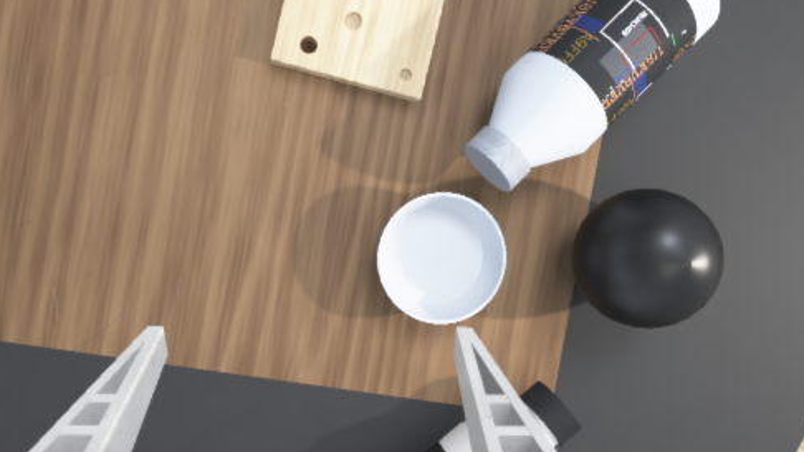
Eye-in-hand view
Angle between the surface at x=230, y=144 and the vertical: 90°
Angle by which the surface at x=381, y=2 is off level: 0°
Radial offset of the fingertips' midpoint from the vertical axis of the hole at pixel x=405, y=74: 0.11 m
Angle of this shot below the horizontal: 79°
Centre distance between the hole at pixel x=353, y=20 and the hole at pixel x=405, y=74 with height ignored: 0.04 m
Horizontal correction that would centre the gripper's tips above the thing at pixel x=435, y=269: 0.07 m
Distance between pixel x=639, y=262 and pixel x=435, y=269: 0.09 m
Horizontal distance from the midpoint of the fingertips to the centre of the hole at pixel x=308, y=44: 0.11 m
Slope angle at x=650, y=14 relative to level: 6°
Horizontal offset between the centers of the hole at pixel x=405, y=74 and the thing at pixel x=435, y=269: 0.09 m
